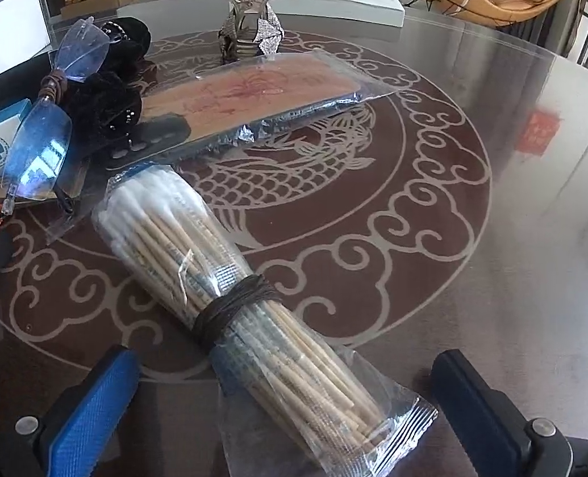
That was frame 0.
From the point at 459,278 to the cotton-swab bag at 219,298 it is 4.0 inches.
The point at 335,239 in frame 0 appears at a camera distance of 5.8 inches.
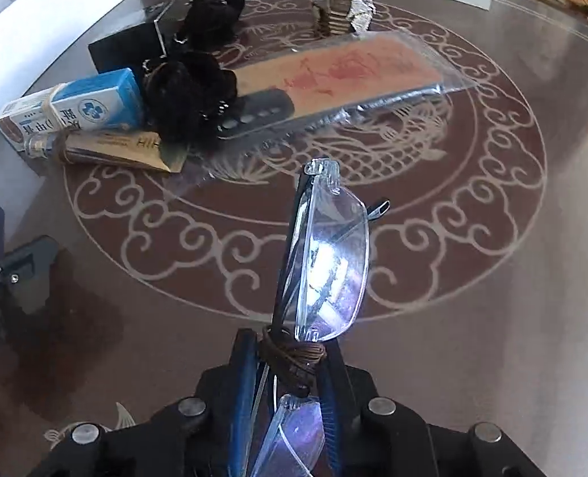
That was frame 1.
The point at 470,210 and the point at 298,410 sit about 5.5 inches from each other.
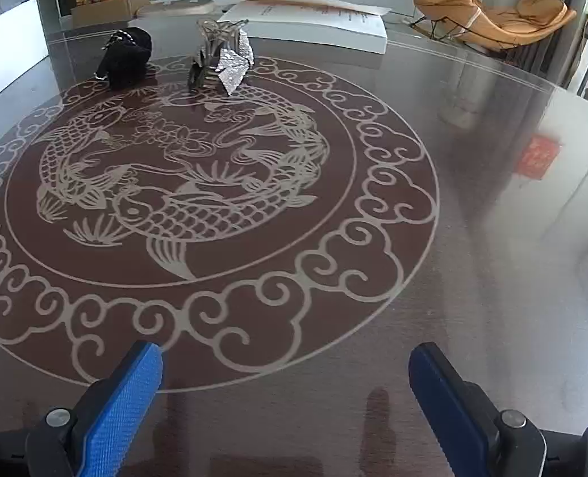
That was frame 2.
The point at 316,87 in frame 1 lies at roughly 8.2 inches from the camera.
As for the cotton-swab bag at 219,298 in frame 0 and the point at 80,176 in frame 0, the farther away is the point at 80,176 in frame 0.
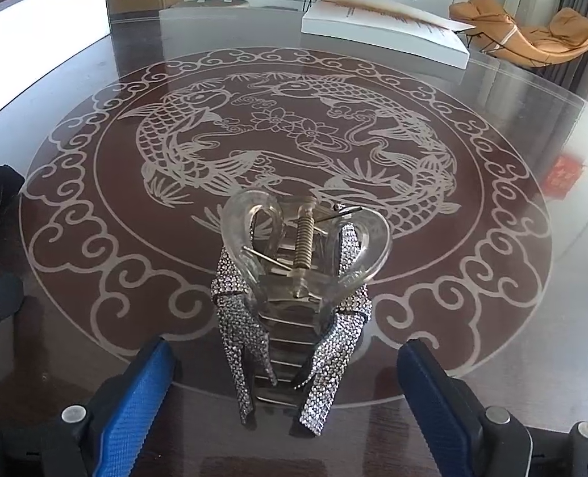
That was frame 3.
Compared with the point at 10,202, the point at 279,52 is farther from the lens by 6.7 inches.
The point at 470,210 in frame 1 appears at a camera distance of 7.0 inches.
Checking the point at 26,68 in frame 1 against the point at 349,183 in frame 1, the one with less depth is the point at 349,183 in frame 1.
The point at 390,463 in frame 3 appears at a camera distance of 3.9 inches.
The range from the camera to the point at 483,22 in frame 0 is 58.1 inches.
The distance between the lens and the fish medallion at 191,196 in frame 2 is 7.6 inches.
